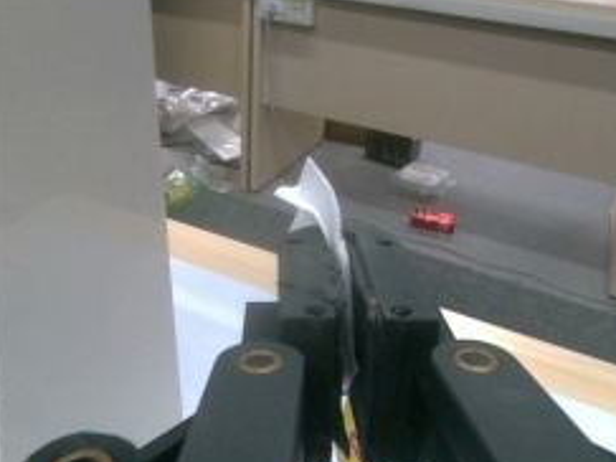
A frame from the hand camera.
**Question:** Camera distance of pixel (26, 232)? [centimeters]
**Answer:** ~16.4 cm.

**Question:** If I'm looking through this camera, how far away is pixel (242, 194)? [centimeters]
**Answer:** ~185.2 cm.

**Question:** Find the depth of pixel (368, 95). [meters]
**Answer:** ~1.538 m.

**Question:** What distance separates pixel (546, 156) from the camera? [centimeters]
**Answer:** ~142.2 cm.

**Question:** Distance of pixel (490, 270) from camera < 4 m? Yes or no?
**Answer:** Yes.

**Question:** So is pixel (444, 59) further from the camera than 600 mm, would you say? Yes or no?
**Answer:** Yes.

